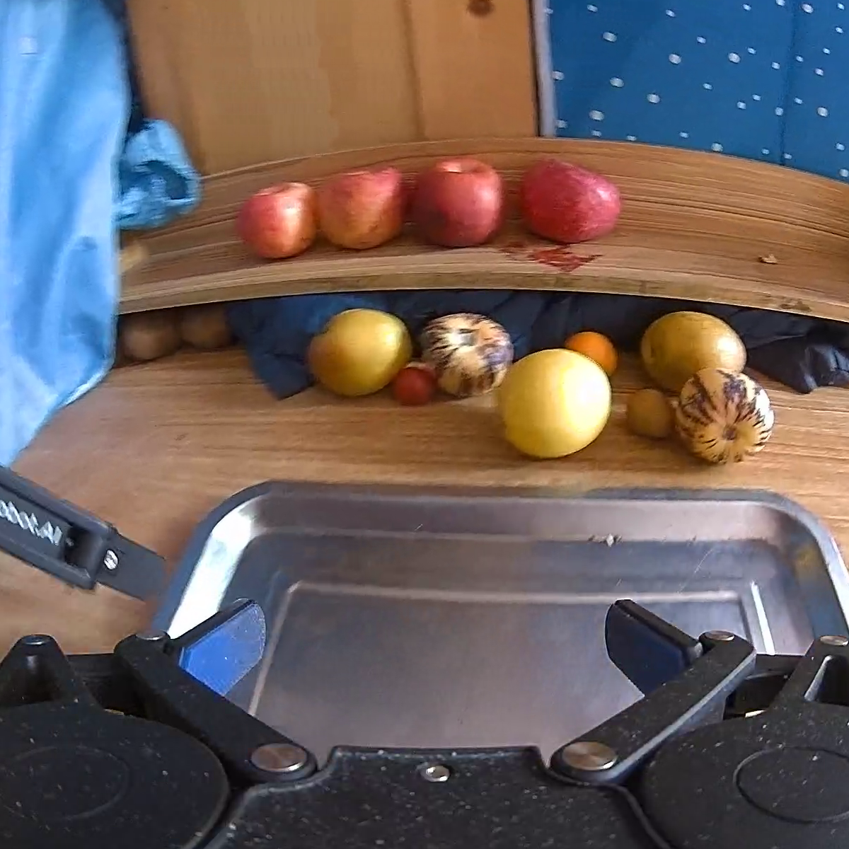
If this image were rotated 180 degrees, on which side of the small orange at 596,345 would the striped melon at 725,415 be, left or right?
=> left
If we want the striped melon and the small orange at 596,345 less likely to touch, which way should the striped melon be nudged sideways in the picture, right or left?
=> right
